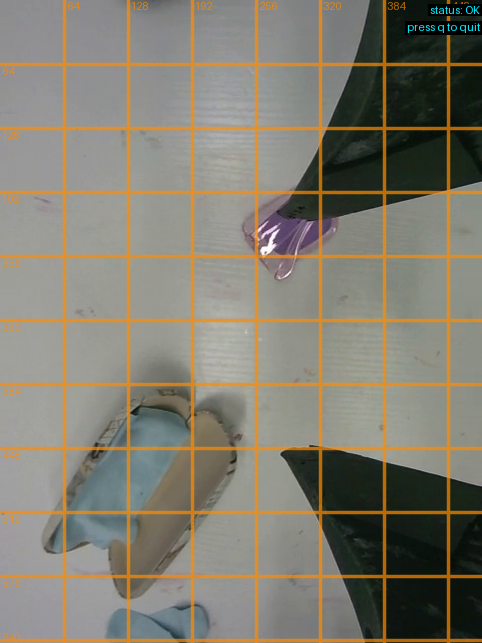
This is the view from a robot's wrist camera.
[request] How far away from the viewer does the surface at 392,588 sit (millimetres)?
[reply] Roughly 71 mm from the viewpoint.
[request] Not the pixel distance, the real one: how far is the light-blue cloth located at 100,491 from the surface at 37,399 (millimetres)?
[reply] About 90 mm apart.
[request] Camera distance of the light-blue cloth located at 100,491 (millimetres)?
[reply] Depth: 306 mm.
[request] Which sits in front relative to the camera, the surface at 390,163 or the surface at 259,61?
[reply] the surface at 390,163
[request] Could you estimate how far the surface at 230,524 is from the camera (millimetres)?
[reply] The surface at 230,524 sits about 331 mm away.
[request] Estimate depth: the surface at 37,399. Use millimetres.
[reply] Close to 317 mm.
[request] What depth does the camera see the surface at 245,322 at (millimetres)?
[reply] Estimated at 294 mm.
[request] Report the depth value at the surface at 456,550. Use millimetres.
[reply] The camera is 82 mm from the surface at 456,550.
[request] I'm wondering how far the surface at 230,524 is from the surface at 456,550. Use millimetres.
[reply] 283 mm or so.
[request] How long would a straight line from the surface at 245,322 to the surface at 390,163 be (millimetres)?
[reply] Approximately 206 mm.
